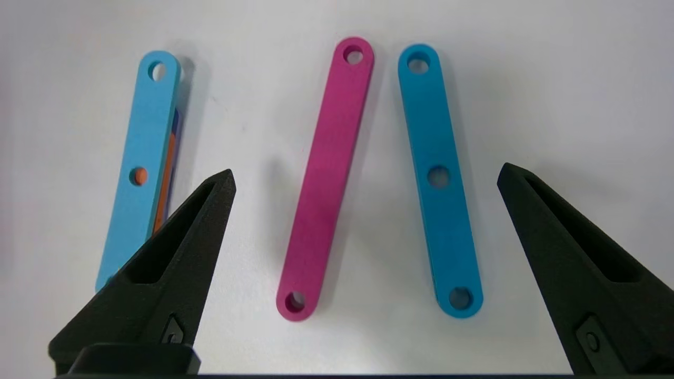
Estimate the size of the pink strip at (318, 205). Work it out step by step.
True size ~ 12.7 cm
Edges: (291, 320), (359, 38)
Apparent size = sqrt((359 - 291)**2 + (320 - 38)**2) = 290 px
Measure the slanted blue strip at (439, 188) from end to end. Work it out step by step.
True size ~ 11.6 cm
Edges: (414, 45), (463, 317)
Apparent size = sqrt((463 - 414)**2 + (317 - 45)**2) = 276 px
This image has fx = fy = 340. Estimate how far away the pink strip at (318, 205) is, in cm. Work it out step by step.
Depth = focal length * true size / apparent size = 340 * 12.7 / 290 = 14.9 cm
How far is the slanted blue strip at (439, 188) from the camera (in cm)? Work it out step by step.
Depth = focal length * true size / apparent size = 340 * 11.6 / 276 = 14.3 cm
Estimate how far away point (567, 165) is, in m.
0.143
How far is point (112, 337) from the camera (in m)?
0.066
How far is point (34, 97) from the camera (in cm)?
18.2
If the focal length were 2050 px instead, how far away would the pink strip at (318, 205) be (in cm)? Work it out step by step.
Depth = focal length * true size / apparent size = 2050 * 12.7 / 290 = 89.8 cm
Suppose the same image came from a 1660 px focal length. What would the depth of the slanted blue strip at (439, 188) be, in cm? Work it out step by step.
Depth = focal length * true size / apparent size = 1660 * 11.6 / 276 = 69.8 cm
